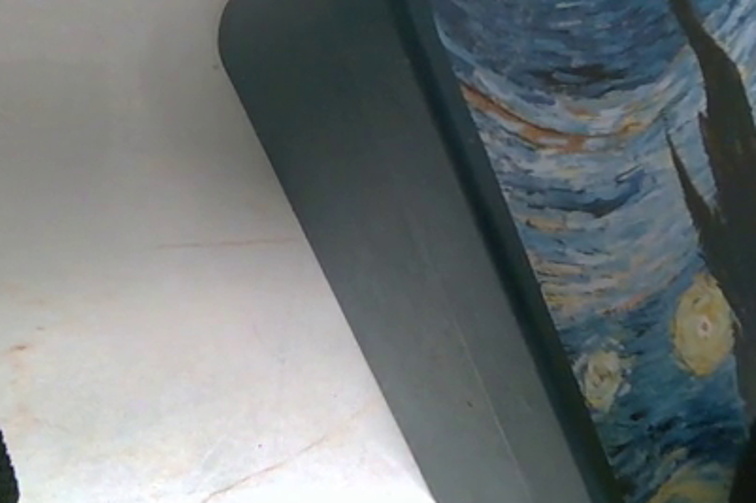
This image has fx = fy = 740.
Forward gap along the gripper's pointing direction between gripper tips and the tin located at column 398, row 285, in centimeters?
1.8 centimeters
